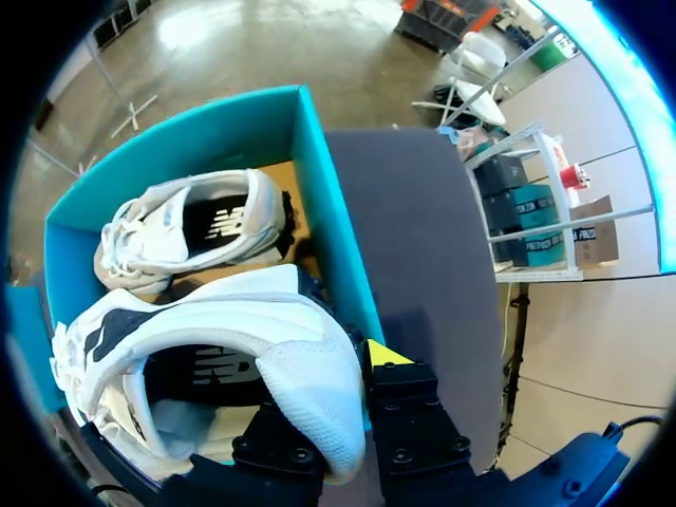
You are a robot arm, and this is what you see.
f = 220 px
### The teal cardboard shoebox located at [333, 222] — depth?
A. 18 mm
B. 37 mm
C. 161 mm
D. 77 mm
C.

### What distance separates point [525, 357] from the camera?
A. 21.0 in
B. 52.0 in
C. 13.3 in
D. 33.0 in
B.

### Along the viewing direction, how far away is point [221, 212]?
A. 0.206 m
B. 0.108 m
A.

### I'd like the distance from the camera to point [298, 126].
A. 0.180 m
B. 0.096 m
A.

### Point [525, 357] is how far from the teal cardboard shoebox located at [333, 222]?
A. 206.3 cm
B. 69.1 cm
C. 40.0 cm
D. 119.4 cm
A.

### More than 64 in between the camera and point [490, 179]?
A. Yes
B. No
B.

